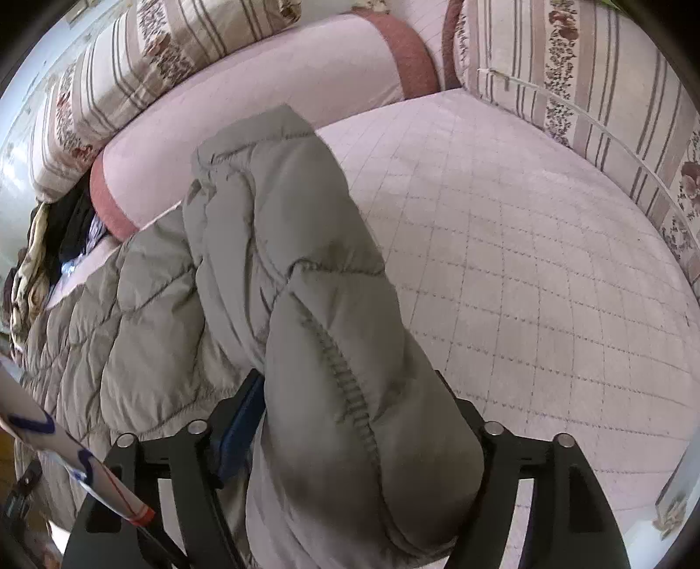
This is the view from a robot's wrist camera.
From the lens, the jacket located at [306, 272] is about 3.7 inches away.
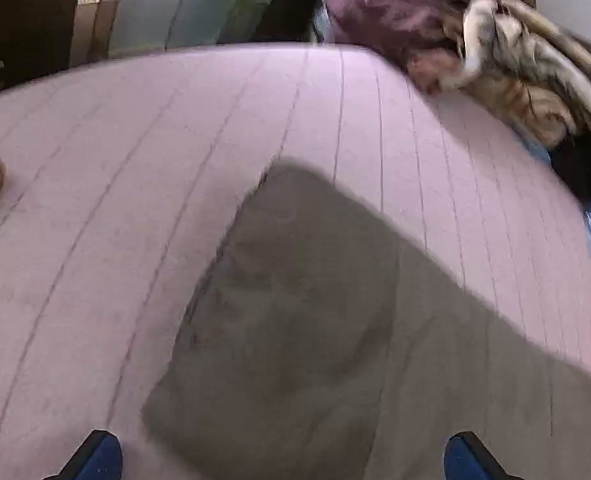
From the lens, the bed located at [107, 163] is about 6.6 inches away.
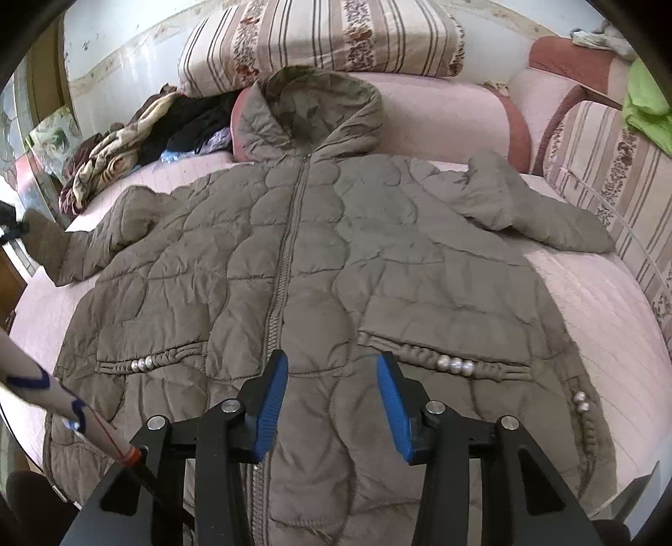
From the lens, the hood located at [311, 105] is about 17.4 inches away.
